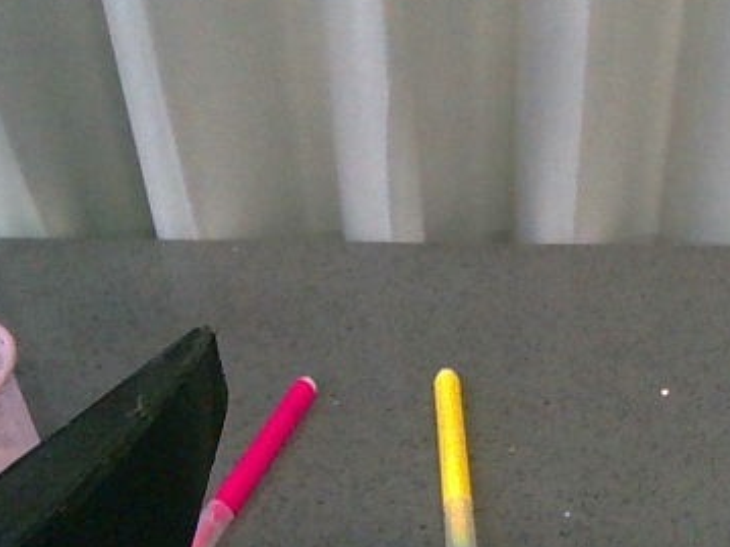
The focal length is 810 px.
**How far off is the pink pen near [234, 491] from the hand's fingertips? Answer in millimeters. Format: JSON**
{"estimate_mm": 381}

